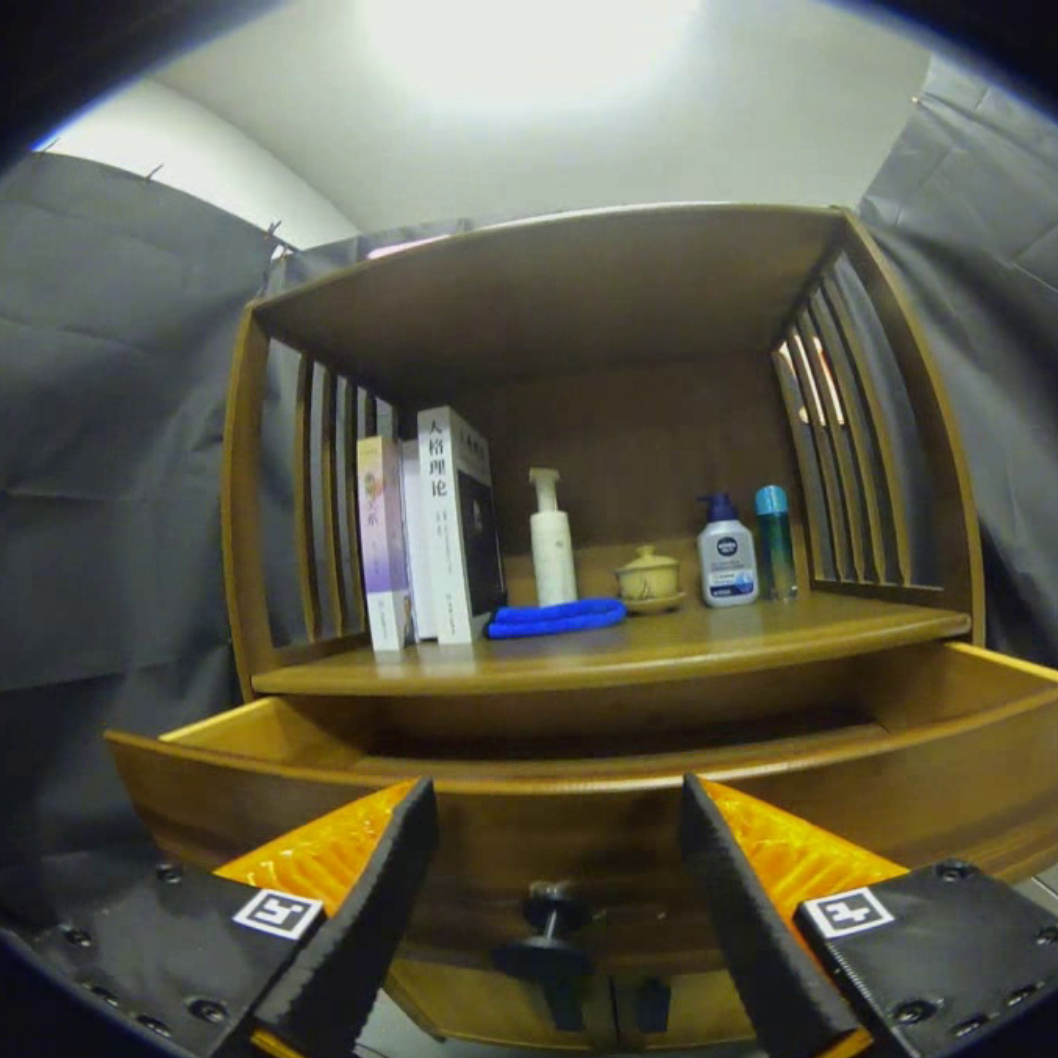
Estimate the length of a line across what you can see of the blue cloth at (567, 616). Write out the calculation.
Real size ≈ 13.5 cm
Edge pixels: (488, 624), (625, 611)
Apparent size = √((625 − 488)² + (624 − 611)²) = 138 px
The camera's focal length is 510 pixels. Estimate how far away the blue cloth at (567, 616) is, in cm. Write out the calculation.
Depth = focal length × real size ÷ apparent size = 510 × 13.5 ÷ 138 = 49.9 cm
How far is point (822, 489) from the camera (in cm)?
52.2
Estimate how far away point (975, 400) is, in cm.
78.9
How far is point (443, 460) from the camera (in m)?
0.49
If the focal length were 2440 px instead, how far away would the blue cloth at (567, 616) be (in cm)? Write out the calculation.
Depth = focal length × real size ÷ apparent size = 2440 × 13.5 ÷ 138 = 238.7 cm
